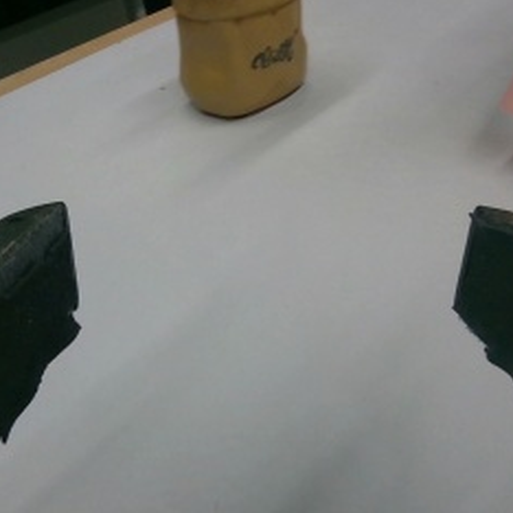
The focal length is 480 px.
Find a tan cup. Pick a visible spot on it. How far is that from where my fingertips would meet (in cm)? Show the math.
Where the fingertips would meet: at (277, 258), depth ≈ 11.2 cm
Tan cup: at (242, 40), depth ≈ 26.9 cm
Forward = object depth - fingertip depth = 26.9 - 11.2 = 15.7 cm
Right of the fingertips ≈ -0.6 cm
Down from the fingertips ≈ -12.1 cm
Total distance = √(forward² + right² + down²) = √(15.7² + (-0.6)² + (-12.1)²) = 19.8 cm
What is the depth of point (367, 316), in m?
0.180
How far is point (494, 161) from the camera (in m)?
0.235
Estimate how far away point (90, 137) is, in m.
0.318
